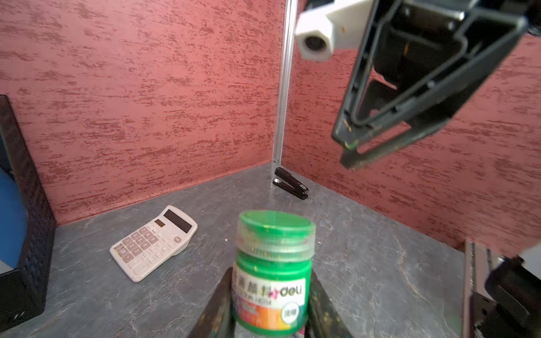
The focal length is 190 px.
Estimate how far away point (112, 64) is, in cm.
45.4
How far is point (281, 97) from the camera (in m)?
0.87
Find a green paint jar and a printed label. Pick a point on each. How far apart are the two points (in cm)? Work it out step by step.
Green paint jar: pixel (275, 240), depth ≈ 6.7 cm
Printed label: pixel (269, 302), depth ≈ 6.5 cm
Difference in the image plane ≈ 2.0 cm
Depth difference = 6.7 − 6.5 = 0.2 cm
Straight-line distance = √(difference in the image plane² + depth difference²) = √(2.0² + 0.2²) = 2.0 cm
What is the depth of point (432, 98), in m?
0.10
